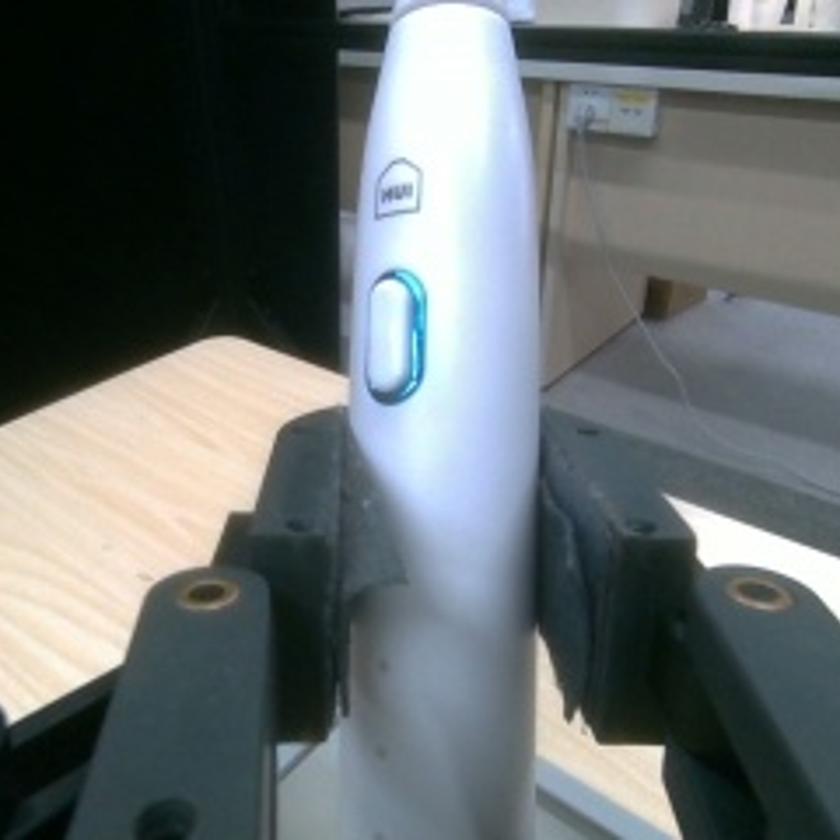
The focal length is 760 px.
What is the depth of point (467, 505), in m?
0.091
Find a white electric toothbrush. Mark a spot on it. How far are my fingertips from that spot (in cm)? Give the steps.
Where the fingertips would meet: at (426, 464), depth ≈ 11.2 cm
White electric toothbrush: at (435, 726), depth ≈ 9.2 cm
Ahead = object depth - fingertip depth = 9.2 - 11.2 = -2.0 cm
Right of the fingertips ≈ 0.0 cm
Down from the fingertips ≈ 3.1 cm
Distance = √(ahead² + right² + down²) = √((-2.0)² + 0.0² + 3.1²) = 3.7 cm
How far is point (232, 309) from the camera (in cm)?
111.9
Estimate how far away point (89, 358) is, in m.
0.907
